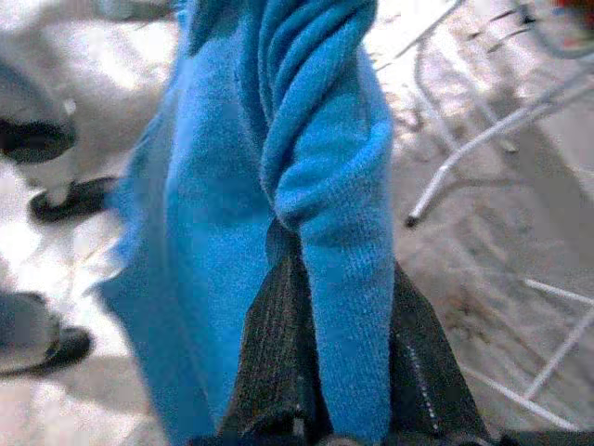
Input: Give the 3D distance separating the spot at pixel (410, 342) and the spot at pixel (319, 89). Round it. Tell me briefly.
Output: Around 5cm, point to point.
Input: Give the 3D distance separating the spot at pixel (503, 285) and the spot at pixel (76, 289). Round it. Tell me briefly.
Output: Around 108cm, point to point.
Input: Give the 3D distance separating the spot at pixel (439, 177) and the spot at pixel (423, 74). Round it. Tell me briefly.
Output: Around 40cm, point to point.
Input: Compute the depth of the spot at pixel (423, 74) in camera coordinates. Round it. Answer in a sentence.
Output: I'd say 120cm.
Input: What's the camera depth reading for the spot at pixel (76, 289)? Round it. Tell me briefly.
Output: Roughly 74cm from the viewpoint.
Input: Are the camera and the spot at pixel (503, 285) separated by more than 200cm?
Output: no
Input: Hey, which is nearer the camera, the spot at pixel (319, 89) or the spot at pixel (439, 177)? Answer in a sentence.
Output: The nearer one is the spot at pixel (319, 89).
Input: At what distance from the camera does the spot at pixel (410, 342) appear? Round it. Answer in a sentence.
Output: I'd say 6cm.
